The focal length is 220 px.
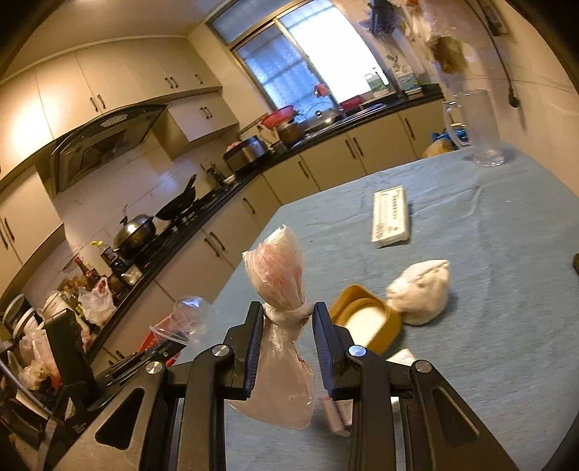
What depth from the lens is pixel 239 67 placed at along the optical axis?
1.573 meters

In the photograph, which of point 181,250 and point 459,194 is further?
point 181,250

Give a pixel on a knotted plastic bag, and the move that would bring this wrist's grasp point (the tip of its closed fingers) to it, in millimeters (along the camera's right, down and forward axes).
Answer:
[280,290], offset (-3, -17, -21)

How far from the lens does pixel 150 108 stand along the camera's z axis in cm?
97.8

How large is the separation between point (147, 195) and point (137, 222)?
47.4 centimetres

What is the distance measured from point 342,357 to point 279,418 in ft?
0.214

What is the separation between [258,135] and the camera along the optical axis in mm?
1905

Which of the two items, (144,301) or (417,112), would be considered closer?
(144,301)

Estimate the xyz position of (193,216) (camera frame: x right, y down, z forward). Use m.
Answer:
(-0.549, -0.201, 1.245)

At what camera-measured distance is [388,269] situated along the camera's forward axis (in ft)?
0.845

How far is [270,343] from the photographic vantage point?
11.4 centimetres

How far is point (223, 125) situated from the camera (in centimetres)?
175.5

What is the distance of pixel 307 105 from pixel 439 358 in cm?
218.3

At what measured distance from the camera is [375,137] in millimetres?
1181

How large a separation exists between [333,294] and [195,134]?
1.722 m

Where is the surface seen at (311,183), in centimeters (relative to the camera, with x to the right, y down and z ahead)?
(19.4, -48.6, 155.9)

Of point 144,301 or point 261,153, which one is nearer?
point 144,301

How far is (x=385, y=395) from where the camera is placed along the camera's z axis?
0.168 ft
